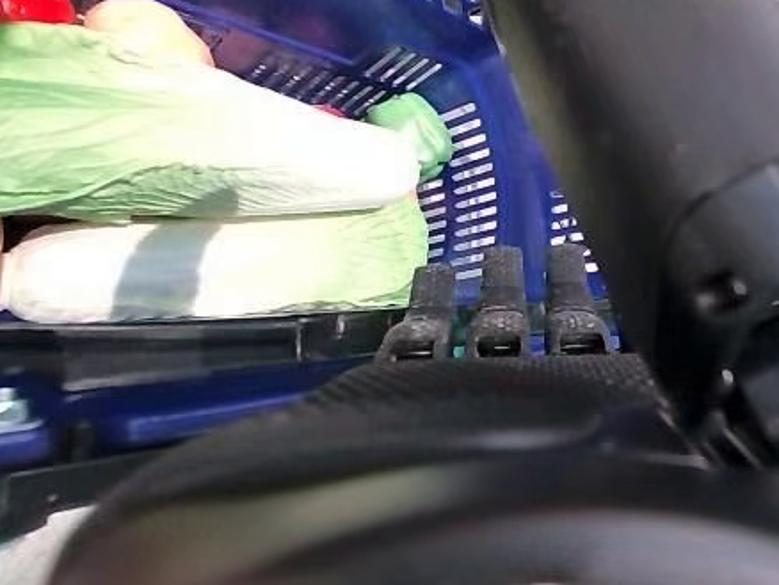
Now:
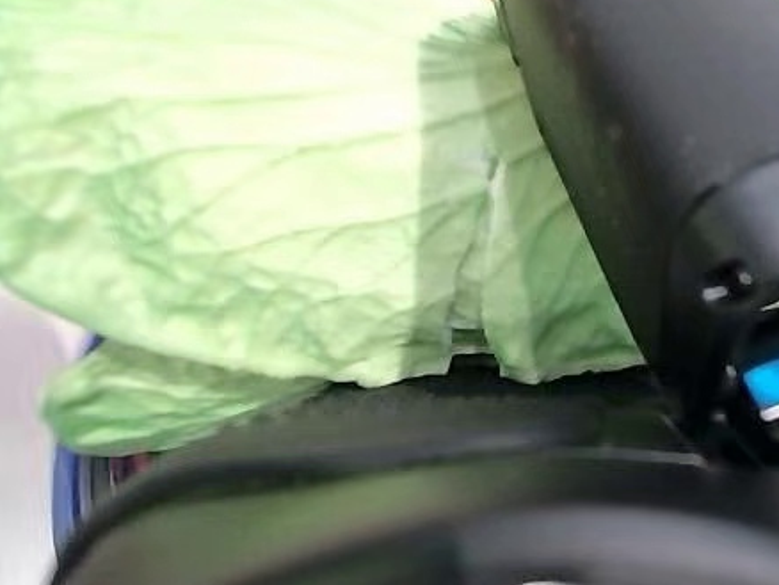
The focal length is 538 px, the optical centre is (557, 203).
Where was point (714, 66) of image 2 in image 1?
moved
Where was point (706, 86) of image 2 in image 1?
moved
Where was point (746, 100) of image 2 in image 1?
moved
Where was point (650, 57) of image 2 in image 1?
moved
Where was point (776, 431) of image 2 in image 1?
on the gripper
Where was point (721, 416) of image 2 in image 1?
on the gripper
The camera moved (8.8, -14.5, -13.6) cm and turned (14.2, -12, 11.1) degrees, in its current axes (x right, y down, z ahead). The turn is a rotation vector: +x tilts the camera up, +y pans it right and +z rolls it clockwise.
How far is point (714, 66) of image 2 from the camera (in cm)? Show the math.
Same point in image 1: it moved, so can't triangulate
Depth by eye ≈ 6.0 cm
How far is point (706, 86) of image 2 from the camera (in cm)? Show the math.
Same point in image 1: it moved, so can't triangulate
Depth by eye ≈ 5.9 cm
